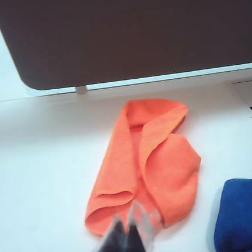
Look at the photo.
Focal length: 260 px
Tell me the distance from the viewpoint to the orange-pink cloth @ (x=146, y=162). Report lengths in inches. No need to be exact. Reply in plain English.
The orange-pink cloth @ (x=146, y=162) has a depth from the camera of 15in.

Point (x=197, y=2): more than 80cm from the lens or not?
No.

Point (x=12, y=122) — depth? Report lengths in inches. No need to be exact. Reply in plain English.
Point (x=12, y=122) is at a depth of 20in.

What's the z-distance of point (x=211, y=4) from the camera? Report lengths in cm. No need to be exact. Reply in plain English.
Relative to the camera, point (x=211, y=4) sits at a depth of 46cm.

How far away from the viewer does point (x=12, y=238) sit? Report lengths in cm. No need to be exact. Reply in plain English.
The range from the camera to point (x=12, y=238) is 36cm.

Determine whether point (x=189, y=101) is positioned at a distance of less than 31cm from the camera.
No.

